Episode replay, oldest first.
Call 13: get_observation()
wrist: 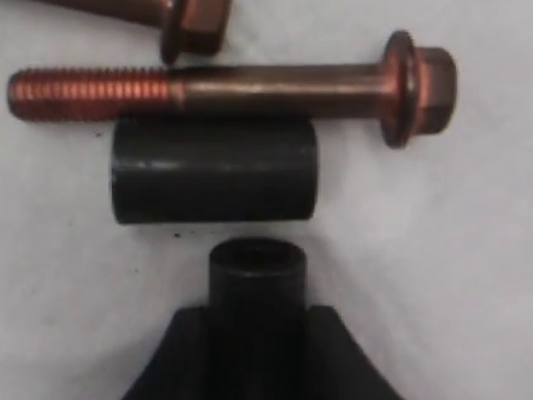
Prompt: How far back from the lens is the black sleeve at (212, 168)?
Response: About 102 mm.

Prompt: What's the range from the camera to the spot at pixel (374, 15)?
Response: About 115 mm.

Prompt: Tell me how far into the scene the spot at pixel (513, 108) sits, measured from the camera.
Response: About 123 mm.

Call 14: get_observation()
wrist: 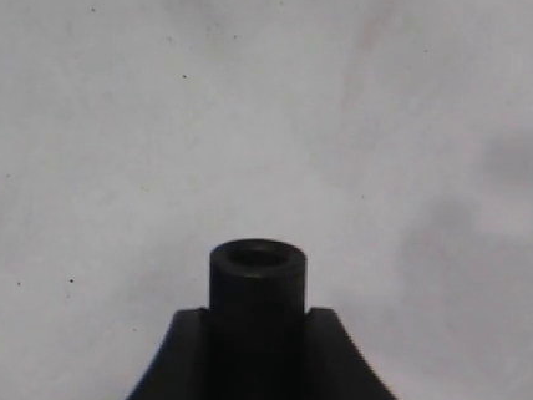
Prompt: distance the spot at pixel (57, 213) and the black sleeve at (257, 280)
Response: About 200 mm.

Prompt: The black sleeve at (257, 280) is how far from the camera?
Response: About 104 mm.

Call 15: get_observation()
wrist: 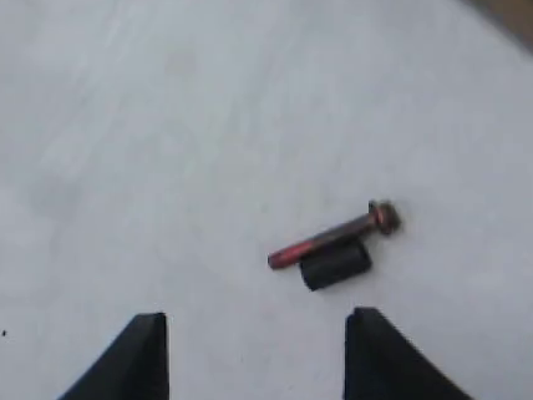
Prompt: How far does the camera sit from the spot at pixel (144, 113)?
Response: About 366 mm.

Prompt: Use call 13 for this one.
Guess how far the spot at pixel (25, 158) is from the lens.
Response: About 114 mm.

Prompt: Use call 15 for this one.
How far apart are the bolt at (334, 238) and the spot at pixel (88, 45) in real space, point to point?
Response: About 194 mm.

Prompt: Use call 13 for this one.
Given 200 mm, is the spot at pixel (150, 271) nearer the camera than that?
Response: Yes.

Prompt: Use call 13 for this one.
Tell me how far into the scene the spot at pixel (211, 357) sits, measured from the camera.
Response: About 109 mm.

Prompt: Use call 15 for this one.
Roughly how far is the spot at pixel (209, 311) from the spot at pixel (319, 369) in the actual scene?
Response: About 69 mm.

